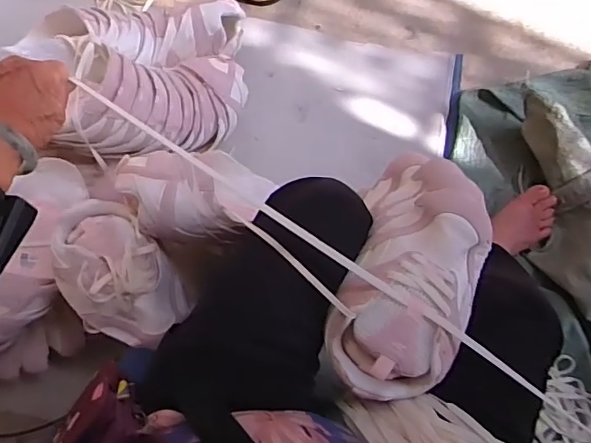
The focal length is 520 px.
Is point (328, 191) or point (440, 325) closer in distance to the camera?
point (440, 325)

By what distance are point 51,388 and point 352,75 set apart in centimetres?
79.4

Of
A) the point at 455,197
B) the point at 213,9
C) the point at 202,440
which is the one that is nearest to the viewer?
the point at 202,440

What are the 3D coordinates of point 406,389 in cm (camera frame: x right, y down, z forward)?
(10.4, 15.9, 50.0)

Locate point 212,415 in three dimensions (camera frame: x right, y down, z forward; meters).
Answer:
(-0.069, 0.161, 0.427)

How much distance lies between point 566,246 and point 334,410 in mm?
557

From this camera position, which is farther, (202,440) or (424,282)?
(424,282)

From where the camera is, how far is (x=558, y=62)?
1.098 metres

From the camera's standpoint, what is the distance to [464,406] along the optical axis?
501 millimetres

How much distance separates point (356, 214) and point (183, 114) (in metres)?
0.392

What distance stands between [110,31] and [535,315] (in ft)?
2.373

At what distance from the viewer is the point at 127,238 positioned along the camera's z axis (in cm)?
64.0

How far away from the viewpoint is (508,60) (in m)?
1.051

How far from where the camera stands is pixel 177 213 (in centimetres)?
63.2

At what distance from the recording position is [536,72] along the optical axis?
1.044 m

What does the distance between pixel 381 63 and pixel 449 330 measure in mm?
695

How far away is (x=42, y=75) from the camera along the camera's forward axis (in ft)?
1.352

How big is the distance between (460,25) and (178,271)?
0.767m

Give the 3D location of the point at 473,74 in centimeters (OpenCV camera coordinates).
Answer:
(35.2, -29.3, 105.6)

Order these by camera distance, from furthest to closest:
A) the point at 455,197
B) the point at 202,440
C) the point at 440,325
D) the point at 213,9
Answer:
the point at 213,9 > the point at 455,197 > the point at 440,325 > the point at 202,440

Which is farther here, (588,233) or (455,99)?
(455,99)

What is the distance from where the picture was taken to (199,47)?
0.883m

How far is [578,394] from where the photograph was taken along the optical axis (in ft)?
2.806
